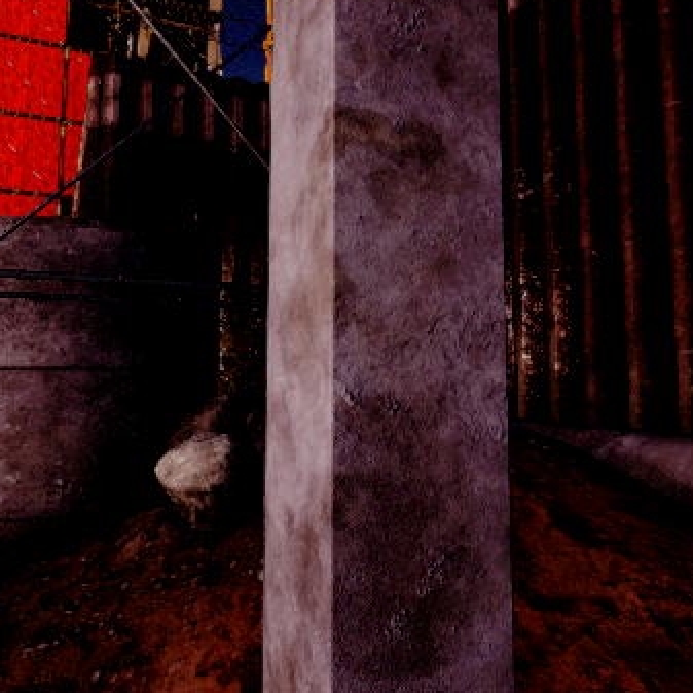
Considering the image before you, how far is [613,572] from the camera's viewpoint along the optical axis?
353cm

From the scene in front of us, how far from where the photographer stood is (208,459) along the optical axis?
5.15 metres

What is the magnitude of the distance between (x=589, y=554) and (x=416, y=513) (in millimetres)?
2233

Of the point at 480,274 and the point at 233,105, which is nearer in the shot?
the point at 480,274

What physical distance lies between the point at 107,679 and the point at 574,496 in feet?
10.0

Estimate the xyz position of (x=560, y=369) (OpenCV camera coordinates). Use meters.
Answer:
(2.09, 0.21, 6.26)

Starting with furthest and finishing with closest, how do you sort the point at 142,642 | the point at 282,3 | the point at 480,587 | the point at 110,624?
1. the point at 110,624
2. the point at 142,642
3. the point at 282,3
4. the point at 480,587

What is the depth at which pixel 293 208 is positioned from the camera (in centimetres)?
217

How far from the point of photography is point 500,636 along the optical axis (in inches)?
79.6

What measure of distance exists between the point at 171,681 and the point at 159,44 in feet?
145

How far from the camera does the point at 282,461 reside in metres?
2.20

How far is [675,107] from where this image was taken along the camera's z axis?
497 cm

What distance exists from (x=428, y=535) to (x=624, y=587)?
2.04m

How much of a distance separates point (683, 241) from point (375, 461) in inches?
163

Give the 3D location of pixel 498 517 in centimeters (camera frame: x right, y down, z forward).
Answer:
(48, 52, 203)

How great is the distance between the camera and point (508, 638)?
2.03m

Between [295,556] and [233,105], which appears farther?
[233,105]

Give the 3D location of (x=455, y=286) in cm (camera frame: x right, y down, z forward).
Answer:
(34, -19, 200)

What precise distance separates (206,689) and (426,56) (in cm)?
348

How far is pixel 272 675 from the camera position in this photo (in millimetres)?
2251

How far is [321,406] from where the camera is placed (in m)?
1.89

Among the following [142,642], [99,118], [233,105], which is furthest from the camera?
[233,105]

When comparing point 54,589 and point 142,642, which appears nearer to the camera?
point 142,642
